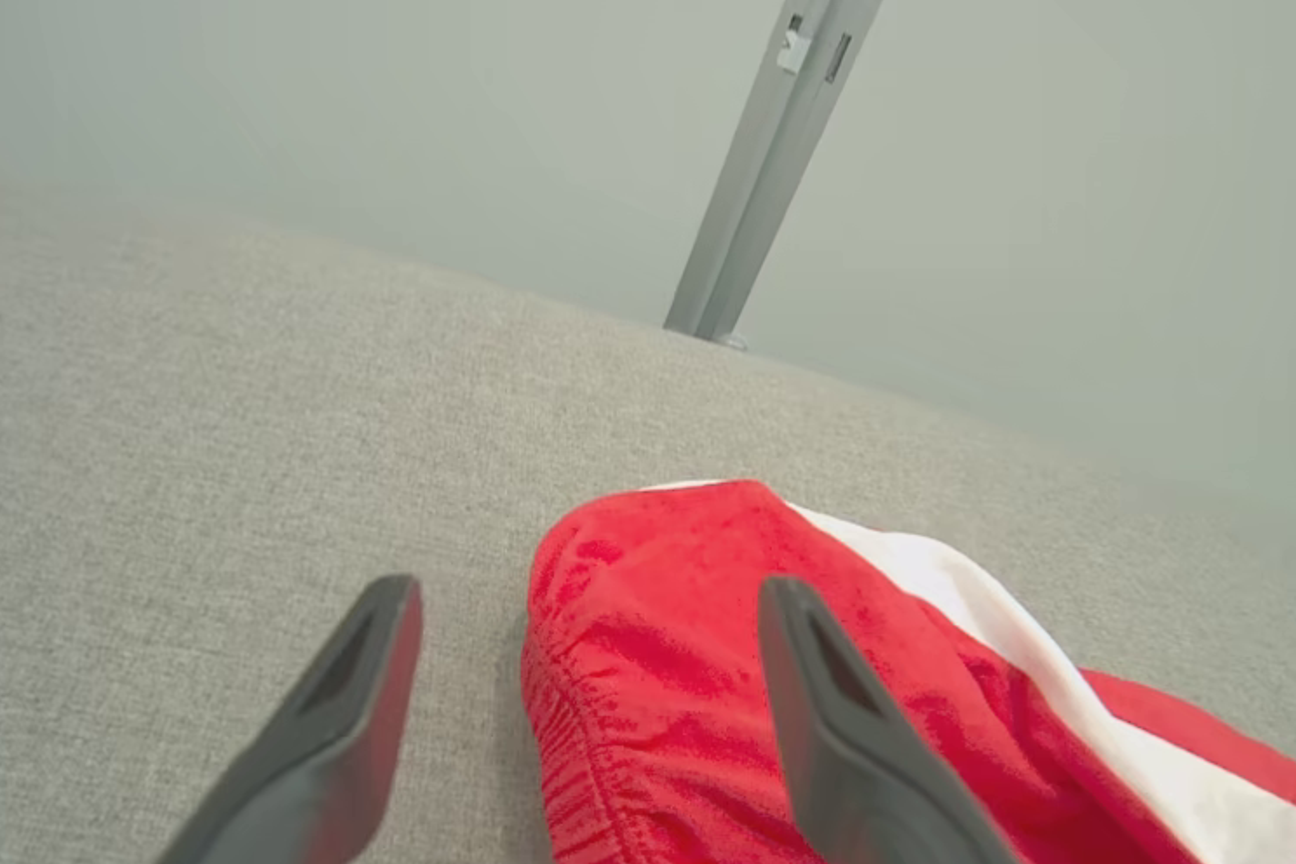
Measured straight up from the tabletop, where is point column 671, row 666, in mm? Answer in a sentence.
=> It's 47 mm up.
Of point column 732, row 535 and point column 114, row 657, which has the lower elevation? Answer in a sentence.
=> Point column 114, row 657 is lower.
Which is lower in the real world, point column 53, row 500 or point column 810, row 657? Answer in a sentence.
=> Point column 53, row 500 is lower.
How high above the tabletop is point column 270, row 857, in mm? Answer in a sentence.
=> It's 110 mm up.
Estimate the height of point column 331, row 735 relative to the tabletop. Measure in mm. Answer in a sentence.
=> It's 109 mm up.
